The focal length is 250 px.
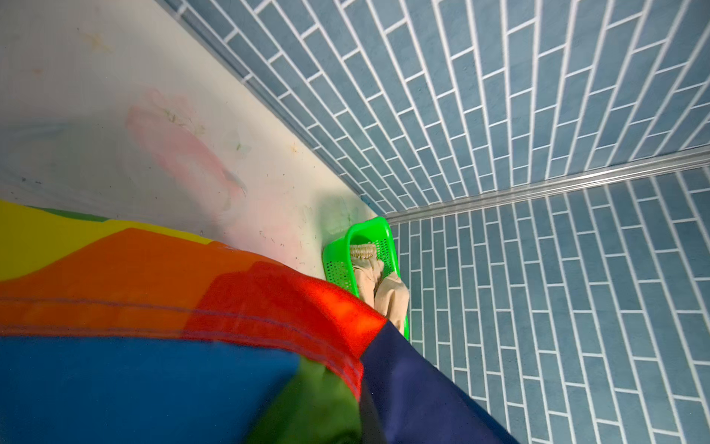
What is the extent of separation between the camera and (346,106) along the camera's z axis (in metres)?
0.56

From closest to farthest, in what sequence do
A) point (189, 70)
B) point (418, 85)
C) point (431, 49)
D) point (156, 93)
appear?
point (156, 93) → point (189, 70) → point (431, 49) → point (418, 85)

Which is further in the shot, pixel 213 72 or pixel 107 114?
pixel 213 72

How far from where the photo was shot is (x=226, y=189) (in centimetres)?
42.0

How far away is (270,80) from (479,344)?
817 mm

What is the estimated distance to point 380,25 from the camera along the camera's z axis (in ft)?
1.37

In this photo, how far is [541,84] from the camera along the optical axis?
50.2 centimetres

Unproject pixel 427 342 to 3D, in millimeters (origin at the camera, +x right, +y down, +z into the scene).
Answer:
(227, 357, 780)

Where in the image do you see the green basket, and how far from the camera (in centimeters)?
[337,265], 57.4 centimeters

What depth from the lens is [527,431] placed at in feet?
1.98

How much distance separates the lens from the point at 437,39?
0.43m

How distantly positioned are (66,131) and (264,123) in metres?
0.29

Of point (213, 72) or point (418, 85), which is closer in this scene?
point (213, 72)

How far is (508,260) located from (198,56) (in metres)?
0.85

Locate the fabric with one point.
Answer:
(150, 308)

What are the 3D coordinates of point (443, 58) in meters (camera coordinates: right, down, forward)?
(0.153, -0.265, 0.463)

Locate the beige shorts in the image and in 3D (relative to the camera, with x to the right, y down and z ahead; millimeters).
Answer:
(378,293), at (63, 185, 680)

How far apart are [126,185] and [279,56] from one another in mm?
320

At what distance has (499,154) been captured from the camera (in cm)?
68.1

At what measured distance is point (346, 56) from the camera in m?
0.46
